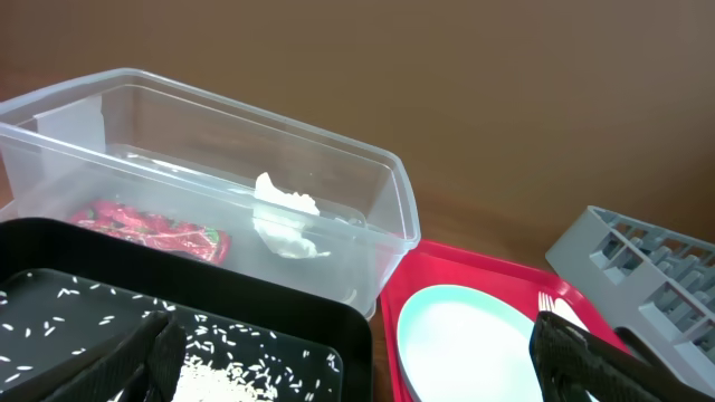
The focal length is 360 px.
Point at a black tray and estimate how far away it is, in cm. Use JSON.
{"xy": [316, 325], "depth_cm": 28.7}
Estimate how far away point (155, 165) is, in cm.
41.5
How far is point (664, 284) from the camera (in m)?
0.405
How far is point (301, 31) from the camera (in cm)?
52.4
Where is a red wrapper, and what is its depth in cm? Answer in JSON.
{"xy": [113, 218], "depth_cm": 30.8}
